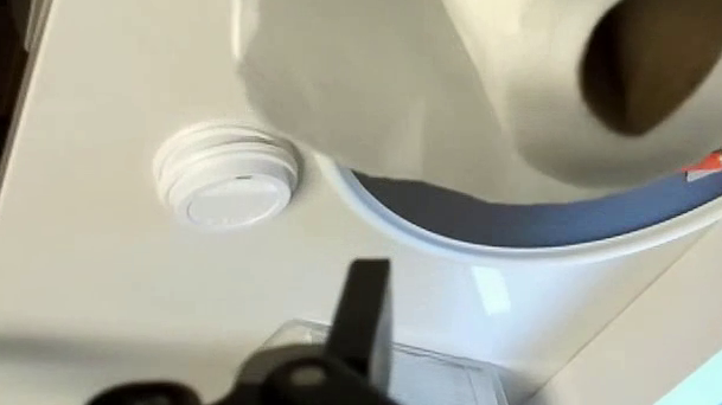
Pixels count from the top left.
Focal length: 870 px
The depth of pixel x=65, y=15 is 48.5 cm.
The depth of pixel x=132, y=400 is 10.9 cm.
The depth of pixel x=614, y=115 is 20.8 cm.
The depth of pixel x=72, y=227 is 62.0 cm.
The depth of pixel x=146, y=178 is 59.1 cm.
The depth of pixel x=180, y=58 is 51.7 cm.
